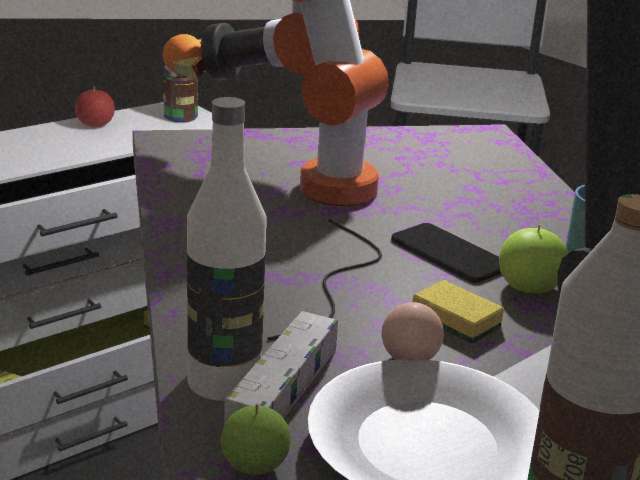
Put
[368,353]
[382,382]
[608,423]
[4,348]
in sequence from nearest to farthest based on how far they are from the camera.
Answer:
1. [608,423]
2. [382,382]
3. [368,353]
4. [4,348]

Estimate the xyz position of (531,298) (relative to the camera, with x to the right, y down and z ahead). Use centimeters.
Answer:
(25.9, 7.2, 126.6)

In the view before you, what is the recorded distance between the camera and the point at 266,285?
1259 mm

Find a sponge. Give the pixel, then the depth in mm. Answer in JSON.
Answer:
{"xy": [461, 310], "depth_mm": 1176}

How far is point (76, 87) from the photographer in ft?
13.957

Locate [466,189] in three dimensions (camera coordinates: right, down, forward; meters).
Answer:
(0.222, -0.077, 1.565)

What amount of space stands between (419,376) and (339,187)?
1.509 feet

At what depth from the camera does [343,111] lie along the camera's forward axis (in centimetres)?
142.1

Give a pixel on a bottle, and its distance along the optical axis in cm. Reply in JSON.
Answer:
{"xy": [225, 263], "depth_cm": 97.0}

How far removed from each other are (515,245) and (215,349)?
424mm

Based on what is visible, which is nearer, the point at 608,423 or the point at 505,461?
the point at 608,423

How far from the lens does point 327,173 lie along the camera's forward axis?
1490 mm

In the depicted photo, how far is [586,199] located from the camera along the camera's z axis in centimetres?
95.4

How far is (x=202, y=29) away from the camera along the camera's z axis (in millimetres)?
5181

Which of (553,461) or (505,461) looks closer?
(553,461)

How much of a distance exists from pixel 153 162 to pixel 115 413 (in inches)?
29.21

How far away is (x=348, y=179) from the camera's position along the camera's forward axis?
148.4 centimetres

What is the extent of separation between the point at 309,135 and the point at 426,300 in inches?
24.22

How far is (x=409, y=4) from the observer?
122.35 inches
